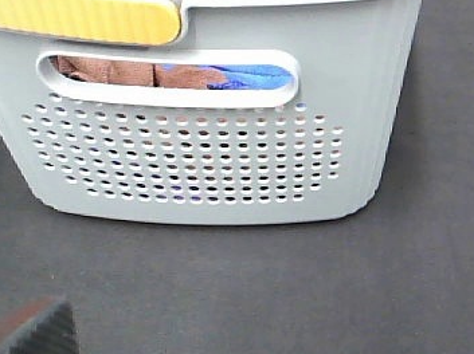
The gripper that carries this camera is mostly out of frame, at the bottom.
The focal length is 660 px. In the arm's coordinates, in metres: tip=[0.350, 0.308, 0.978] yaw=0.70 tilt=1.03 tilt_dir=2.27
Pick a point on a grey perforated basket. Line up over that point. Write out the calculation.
Grey perforated basket: at (216, 141)
Where the gripper would land: below the picture
Error right in the picture: about -0.058 m
Error up in the picture: about 0.175 m
Picture right, in the arm's axes = (cos(yaw), sin(yaw)) = (cos(0.70), sin(0.70)) = (0.765, 0.644)
Picture up, in the arm's axes = (-sin(yaw), cos(yaw)) = (-0.644, 0.765)
Move = error right * picture right + error up * picture up = -0.058 * (0.765, 0.644) + 0.175 * (-0.644, 0.765) = (-0.157, 0.097) m
Goal = tip + move = (0.350, 0.308) + (-0.157, 0.097) = (0.193, 0.405) m
Length of the move = sqrt((-0.157)^2 + 0.097^2) = 0.185 m
Lined up before moving (within 0.02 m)? 0.185 >= 0.02, so no
